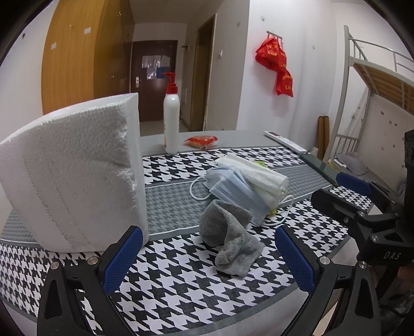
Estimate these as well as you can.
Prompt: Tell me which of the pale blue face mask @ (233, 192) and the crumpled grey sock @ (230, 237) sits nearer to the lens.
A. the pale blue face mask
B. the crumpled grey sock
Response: B. the crumpled grey sock

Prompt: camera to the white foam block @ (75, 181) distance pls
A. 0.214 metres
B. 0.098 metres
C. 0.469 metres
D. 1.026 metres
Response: B. 0.098 metres

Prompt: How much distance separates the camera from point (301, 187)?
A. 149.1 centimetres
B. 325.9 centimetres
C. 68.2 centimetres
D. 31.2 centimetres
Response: D. 31.2 centimetres

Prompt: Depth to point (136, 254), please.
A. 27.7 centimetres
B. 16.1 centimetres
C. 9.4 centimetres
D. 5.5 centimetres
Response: C. 9.4 centimetres

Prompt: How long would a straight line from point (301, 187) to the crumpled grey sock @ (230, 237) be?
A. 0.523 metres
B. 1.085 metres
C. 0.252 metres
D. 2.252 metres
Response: C. 0.252 metres

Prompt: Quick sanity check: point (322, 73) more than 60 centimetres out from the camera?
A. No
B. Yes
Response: B. Yes

